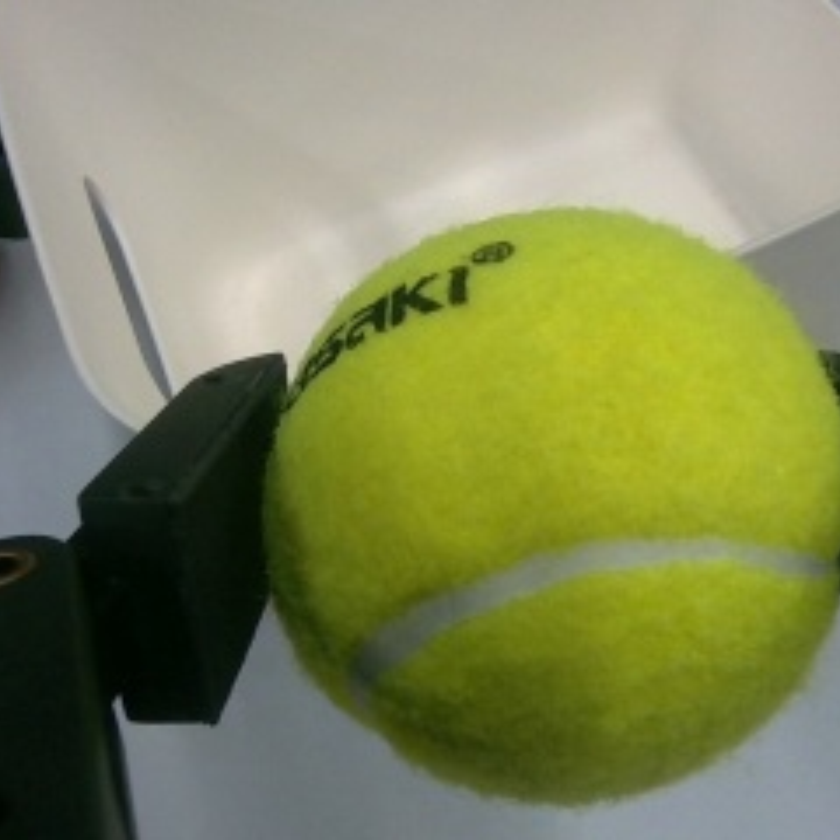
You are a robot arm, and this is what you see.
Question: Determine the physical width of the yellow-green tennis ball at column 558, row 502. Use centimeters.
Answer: My estimate is 6.1 centimeters.

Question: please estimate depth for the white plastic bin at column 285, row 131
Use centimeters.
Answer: Around 29.3 centimeters.

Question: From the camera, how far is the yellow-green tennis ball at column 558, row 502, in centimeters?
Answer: The yellow-green tennis ball at column 558, row 502 sits about 6.8 centimeters away.

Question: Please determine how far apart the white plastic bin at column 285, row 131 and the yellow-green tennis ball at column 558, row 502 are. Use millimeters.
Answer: I'd say 269 millimeters.

